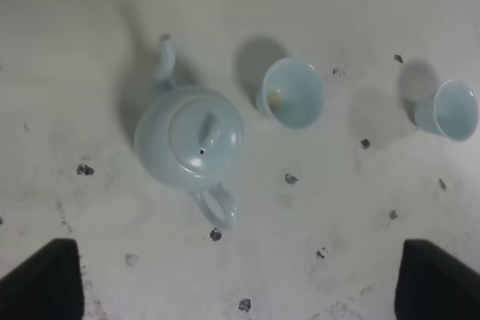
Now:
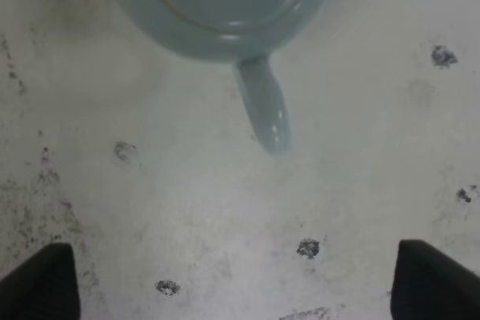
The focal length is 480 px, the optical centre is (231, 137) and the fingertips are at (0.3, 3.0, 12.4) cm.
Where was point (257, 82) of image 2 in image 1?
[218, 195]
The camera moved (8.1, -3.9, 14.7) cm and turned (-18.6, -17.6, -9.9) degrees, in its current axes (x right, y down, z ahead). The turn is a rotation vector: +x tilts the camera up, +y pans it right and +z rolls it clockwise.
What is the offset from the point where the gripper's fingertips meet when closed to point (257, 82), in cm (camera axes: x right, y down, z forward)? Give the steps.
Same point in image 1: (218, 195)
Lens distortion: small
Without the rotation = (218, 195) rotated by (18.6, 17.6, 9.9) degrees = (374, 46)
Disparity in x = 374 - 257 = 117 px
Pixels from centre = 374 - 231 = 143 px
Depth = (focal length · move right - pixels from centre · move ahead) / disparity = (480 · 8.1 - 143 · 14.7) / 117 = (3888 - 2102.1) / 117 = 1785.9 / 117 = 15.3 cm
Right of the camera = (x - centre x) · depth / focal length = (257 - 231) · 15.3 / 480 = 0.8 cm
Down from the camera = (y - centre y) · depth / focal length = (82 - 137) · 15.3 / 480 = -1.8 cm
Offset = (right, down, depth) - fingertips = (0.8, -1.8, 15.3) - (0.3, 3.0, 12.4) = (0.5, -4.8, 2.9) cm
Is that point where the fingertips would close? no
